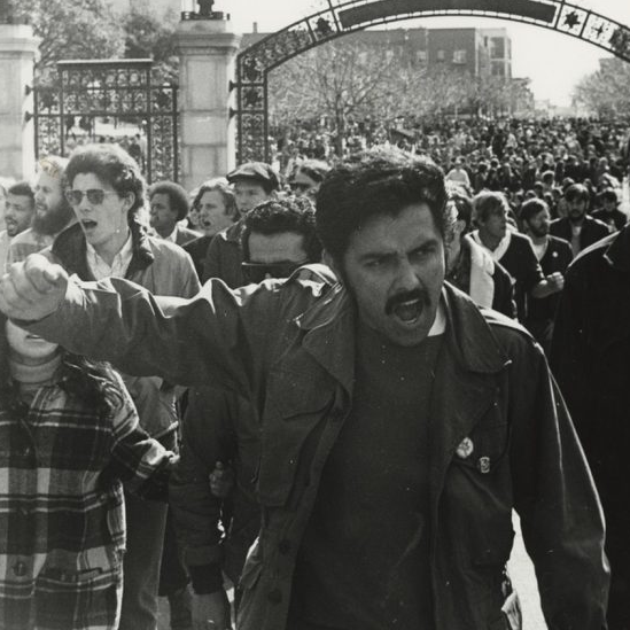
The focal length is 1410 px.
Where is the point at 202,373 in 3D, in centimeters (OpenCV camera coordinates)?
(-22, 12, 279)

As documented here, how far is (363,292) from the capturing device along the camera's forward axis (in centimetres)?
272

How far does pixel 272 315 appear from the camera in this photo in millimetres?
2849

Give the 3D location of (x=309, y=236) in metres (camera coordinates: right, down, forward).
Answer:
(-0.02, -0.24, 4.32)

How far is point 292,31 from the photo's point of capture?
16552mm

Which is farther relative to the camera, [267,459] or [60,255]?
[60,255]

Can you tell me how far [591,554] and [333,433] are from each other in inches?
22.6

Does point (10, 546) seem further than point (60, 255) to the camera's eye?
No

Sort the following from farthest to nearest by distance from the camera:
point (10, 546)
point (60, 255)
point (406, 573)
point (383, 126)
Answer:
point (383, 126)
point (60, 255)
point (10, 546)
point (406, 573)

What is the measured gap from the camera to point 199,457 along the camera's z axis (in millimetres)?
3764

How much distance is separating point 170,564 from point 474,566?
3.06 metres

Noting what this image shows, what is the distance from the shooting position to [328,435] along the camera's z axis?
8.62ft

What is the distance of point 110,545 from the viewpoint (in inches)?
153

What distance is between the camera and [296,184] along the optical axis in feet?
26.0

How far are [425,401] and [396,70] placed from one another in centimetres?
5559

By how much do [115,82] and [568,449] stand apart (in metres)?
13.0

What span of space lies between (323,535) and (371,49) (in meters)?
49.7

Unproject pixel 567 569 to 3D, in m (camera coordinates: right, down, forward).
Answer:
(0.49, 0.49, 2.72)

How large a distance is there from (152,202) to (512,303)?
2.19 meters

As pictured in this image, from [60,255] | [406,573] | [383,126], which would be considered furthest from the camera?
[383,126]

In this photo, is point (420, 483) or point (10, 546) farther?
point (10, 546)

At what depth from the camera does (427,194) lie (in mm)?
2755

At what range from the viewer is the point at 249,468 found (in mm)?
3796
